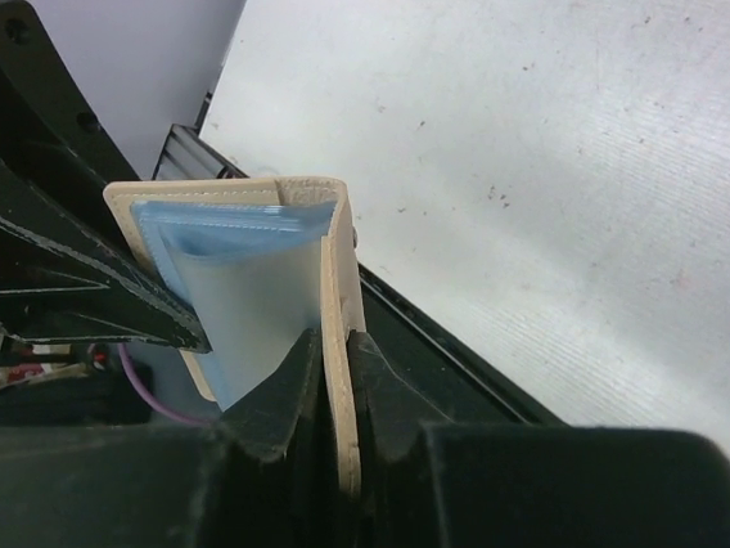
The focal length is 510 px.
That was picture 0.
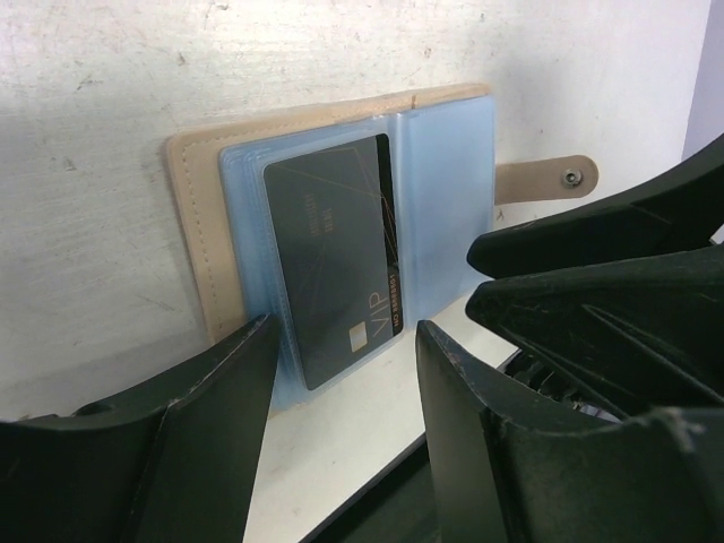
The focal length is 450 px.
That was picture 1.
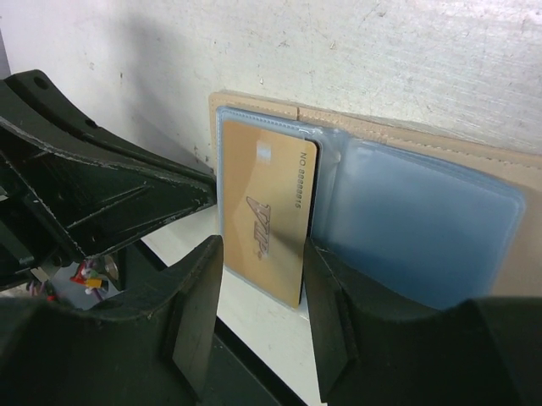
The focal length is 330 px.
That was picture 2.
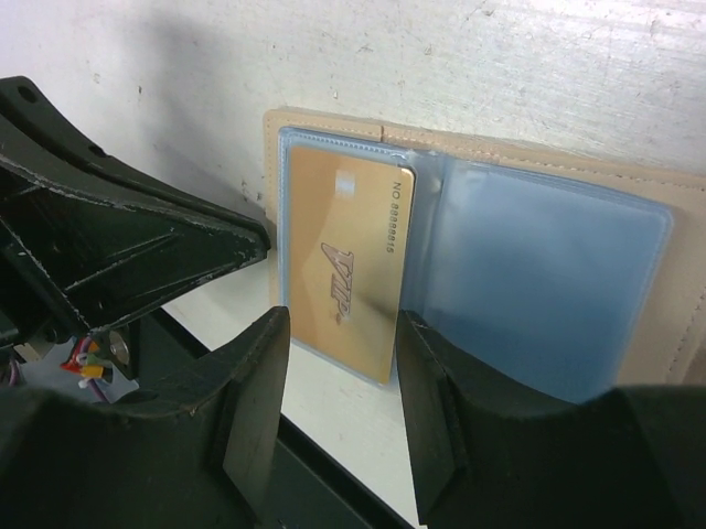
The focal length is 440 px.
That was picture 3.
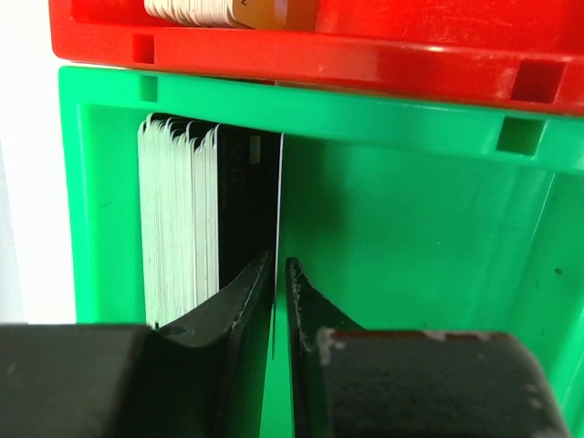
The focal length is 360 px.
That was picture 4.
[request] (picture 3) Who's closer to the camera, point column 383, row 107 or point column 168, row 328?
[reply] Pretty sure it's point column 383, row 107.
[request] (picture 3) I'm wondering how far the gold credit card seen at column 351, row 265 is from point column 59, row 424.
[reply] Around 131mm, point to point.
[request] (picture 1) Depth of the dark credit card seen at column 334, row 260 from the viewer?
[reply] Roughly 160mm.
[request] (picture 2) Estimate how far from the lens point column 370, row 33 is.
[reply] I'd say 114mm.
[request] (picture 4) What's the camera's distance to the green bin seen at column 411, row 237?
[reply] Somewhere near 157mm.
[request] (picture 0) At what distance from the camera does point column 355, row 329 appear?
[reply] Roughly 139mm from the viewpoint.
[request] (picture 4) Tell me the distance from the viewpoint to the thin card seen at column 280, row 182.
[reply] Roughly 170mm from the viewpoint.
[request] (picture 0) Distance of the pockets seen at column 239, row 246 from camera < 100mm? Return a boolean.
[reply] false
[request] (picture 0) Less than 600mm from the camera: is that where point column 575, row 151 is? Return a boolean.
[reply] true
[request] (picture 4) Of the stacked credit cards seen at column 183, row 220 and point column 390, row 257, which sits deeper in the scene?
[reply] I think point column 390, row 257.
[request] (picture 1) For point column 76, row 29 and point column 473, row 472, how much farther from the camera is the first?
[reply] 28mm, approximately.
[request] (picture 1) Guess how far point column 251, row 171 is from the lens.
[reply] Its depth is about 132mm.
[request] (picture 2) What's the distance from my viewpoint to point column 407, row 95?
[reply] 111mm, roughly.
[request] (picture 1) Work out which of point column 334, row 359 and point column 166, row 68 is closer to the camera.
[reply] It's point column 166, row 68.
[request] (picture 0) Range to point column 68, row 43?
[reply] Looks like 590mm.
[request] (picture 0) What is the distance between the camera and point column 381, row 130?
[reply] 489mm from the camera.
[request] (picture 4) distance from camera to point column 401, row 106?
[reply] Roughly 75mm.
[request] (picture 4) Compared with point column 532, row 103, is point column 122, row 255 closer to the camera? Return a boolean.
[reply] false
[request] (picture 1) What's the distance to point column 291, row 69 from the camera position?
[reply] Approximately 141mm.
